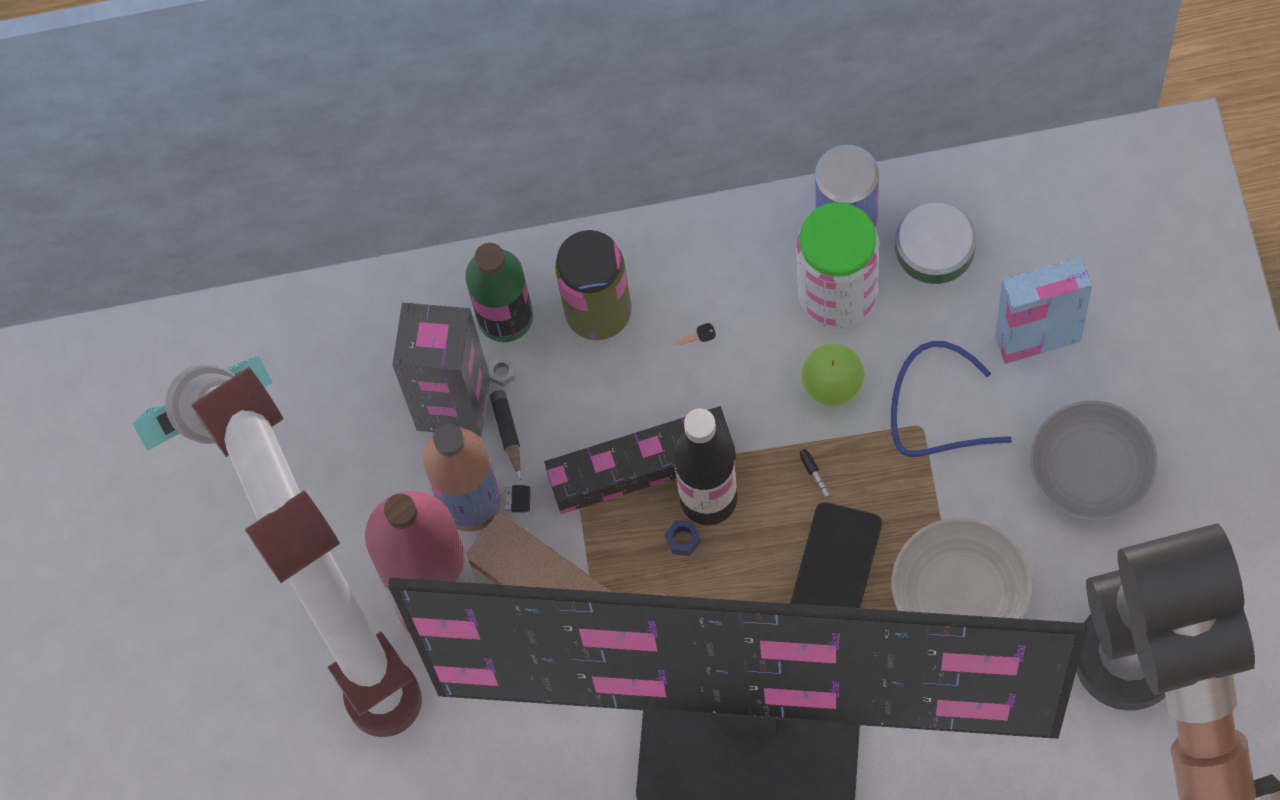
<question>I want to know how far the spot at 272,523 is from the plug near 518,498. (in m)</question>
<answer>0.52 meters</answer>
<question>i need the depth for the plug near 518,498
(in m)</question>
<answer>3.31 meters</answer>
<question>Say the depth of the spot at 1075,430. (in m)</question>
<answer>3.31 meters</answer>
